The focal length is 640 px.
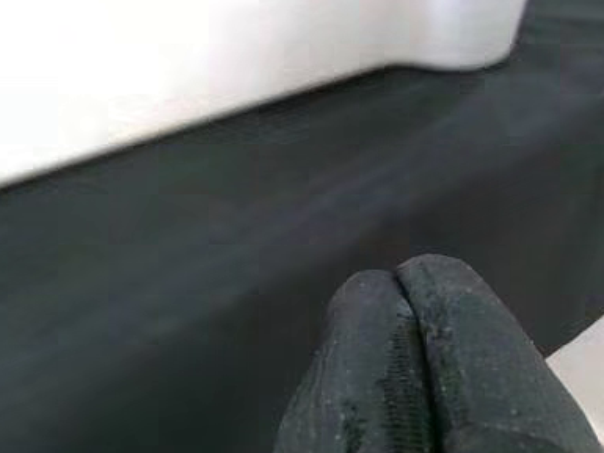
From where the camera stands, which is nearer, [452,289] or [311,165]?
[452,289]

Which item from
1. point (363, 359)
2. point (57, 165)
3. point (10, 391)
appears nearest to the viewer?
point (363, 359)

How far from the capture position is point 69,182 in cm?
20.3

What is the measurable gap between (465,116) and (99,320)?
0.15 meters

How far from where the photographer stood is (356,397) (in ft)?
0.22

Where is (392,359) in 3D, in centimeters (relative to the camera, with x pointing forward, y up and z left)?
(7.0, -1.5, -1.0)

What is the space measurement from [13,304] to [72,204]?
1.57 inches

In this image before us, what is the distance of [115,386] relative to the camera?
0.509 ft

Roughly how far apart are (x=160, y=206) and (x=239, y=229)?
26mm

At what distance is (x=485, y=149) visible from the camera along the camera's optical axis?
222 millimetres

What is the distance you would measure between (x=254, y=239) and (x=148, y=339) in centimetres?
4.2

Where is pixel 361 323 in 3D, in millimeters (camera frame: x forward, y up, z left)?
(77, -12, -7)

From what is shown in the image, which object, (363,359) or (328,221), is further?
(328,221)

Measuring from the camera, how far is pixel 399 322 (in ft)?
0.25

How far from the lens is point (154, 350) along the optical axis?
16.0 centimetres

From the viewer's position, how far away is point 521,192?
22.6cm

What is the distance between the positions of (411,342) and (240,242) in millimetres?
115

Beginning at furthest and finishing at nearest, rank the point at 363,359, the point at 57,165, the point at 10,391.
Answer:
the point at 57,165 → the point at 10,391 → the point at 363,359

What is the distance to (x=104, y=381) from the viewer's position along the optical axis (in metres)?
0.15

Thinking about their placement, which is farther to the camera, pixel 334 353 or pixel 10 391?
pixel 10 391

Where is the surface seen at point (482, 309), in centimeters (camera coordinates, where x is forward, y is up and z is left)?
(7.6, -1.0, -2.2)

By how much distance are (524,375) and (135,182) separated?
0.16m

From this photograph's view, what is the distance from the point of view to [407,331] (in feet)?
0.25
